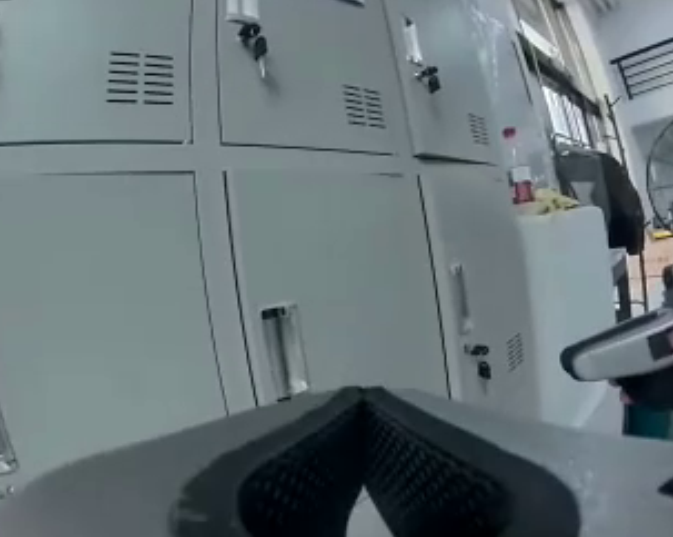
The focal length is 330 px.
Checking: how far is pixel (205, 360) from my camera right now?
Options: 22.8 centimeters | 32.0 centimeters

32.0 centimeters

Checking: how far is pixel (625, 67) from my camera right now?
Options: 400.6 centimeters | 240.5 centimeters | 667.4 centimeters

400.6 centimeters

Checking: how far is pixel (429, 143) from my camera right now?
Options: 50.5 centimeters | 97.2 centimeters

50.5 centimeters

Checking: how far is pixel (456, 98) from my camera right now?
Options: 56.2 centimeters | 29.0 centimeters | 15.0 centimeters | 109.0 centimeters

56.2 centimeters

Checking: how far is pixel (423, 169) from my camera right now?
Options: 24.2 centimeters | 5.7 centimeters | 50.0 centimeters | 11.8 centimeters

50.0 centimeters

